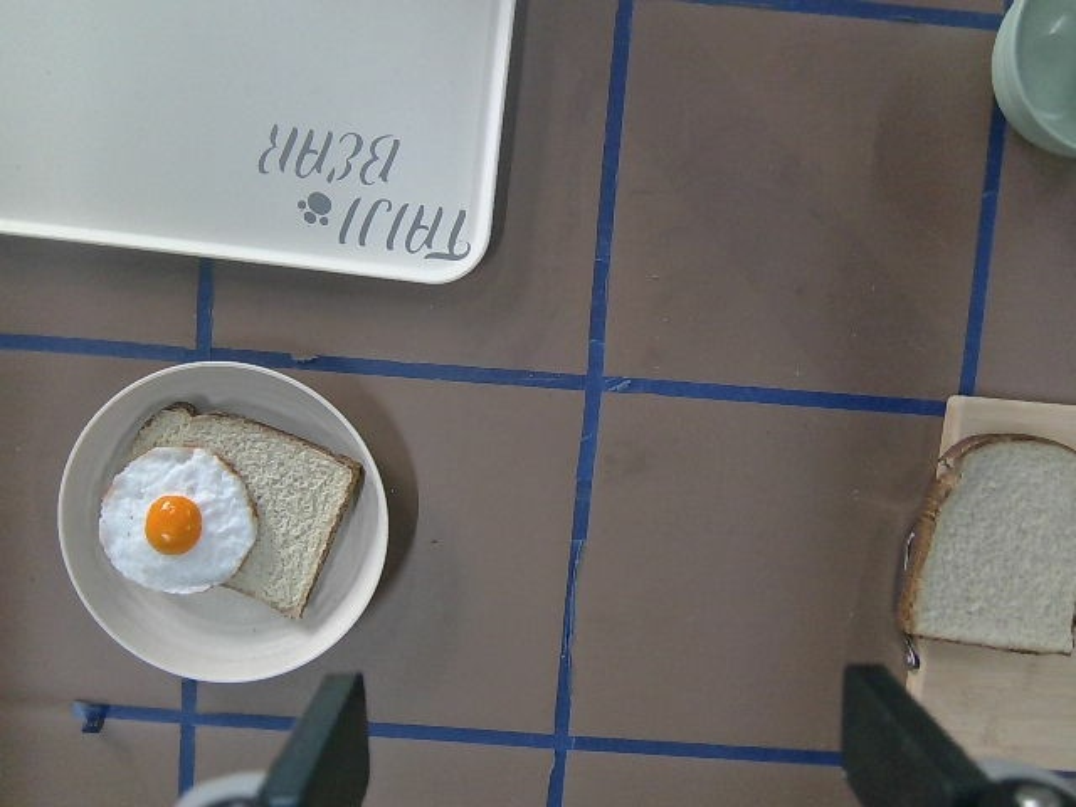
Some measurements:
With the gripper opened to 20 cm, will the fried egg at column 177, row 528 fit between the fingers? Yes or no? yes
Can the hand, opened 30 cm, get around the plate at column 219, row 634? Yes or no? yes
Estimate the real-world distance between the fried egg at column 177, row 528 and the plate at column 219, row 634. 8.3 cm
